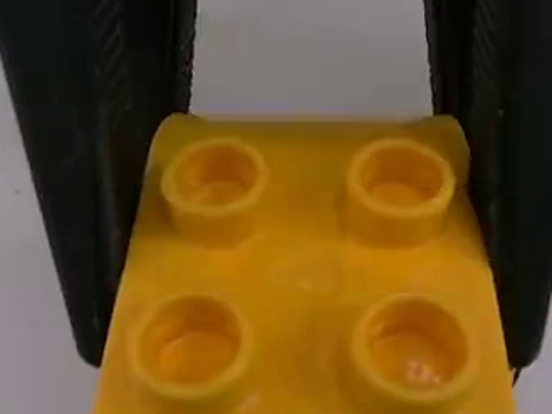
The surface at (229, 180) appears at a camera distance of 2.6 inches.
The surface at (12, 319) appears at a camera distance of 4.8 inches.
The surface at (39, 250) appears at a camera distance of 5.2 inches.
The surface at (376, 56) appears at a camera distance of 6.5 inches.
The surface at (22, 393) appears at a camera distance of 4.4 inches.
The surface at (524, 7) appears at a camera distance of 2.2 inches.
